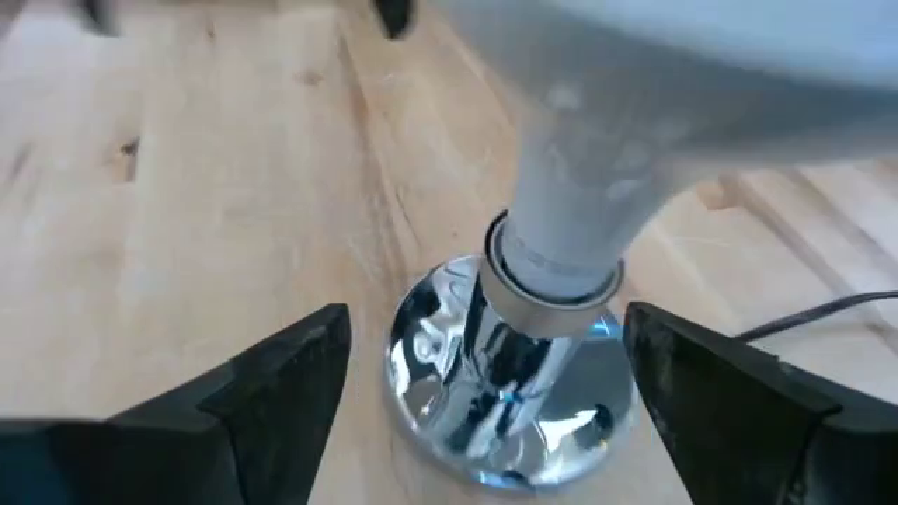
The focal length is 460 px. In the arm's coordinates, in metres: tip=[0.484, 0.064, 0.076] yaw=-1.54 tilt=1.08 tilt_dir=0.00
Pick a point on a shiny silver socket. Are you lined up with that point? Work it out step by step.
Shiny silver socket: pixel (512, 400)
Spot straight below the gripper: (470, 425)
Gap right in the image ≈ 0.014 m
Gap up in the image ≈ 0.008 m
Image right, in the arm's axes = (cos(yaw), sin(yaw)) = (cos(-1.54), sin(-1.54)) = (0.031, -1.000)
Image up, in the arm's axes = (-sin(yaw), cos(yaw)) = (1.000, 0.031)
Move = gap right × image right + gap up × image up = 0.014 × (0.031, -1.000) + 0.008 × (1.000, 0.031) = (0.008, -0.014) m
Target = tip + move = (0.484, 0.064) + (0.008, -0.014) = (0.492, 0.050) m
Length of the move = √(0.008² + (-0.014)²) = 0.016 m
Lined up (within 0.02 m)? 0.016 < 0.02, so yes
